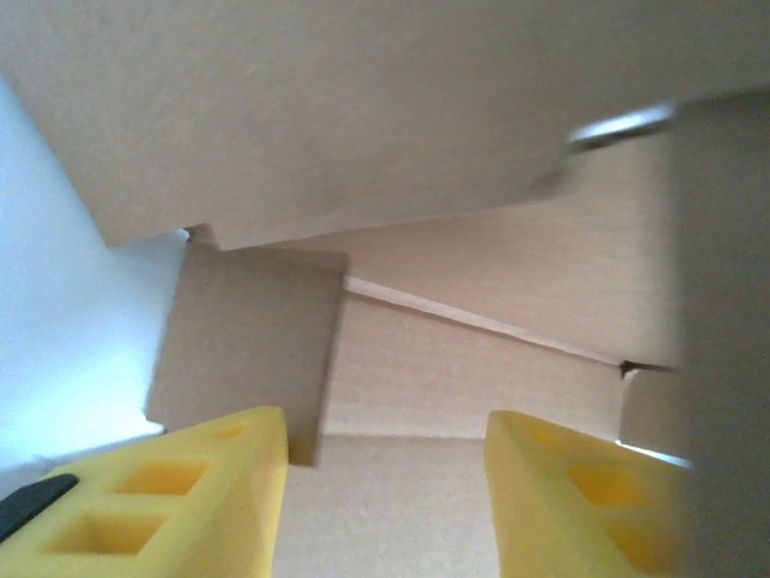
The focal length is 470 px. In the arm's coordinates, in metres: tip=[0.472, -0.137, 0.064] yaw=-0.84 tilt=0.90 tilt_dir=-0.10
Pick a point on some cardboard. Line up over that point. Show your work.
Cardboard: at (253, 319)
Spot straight below the gripper: (263, 396)
Gap right in the image ≈ -0.015 m
Gap up in the image ≈ 0.023 m
Image right, in the arm's axes = (cos(yaw), sin(yaw)) = (cos(-0.84), sin(-0.84)) = (0.667, -0.745)
Image up, in the arm's axes = (-sin(yaw), cos(yaw)) = (0.745, 0.667)
Move = gap right × image right + gap up × image up = -0.015 × (0.667, -0.745) + 0.023 × (0.745, 0.667) = (0.007, 0.027) m
Goal = tip + move = (0.472, -0.137) + (0.007, 0.027) = (0.479, -0.110) m
Length of the move = √(0.007² + 0.027²) = 0.028 m
Lined up to begin with (within 0.02 m)? 0.028 ≥ 0.02, so no
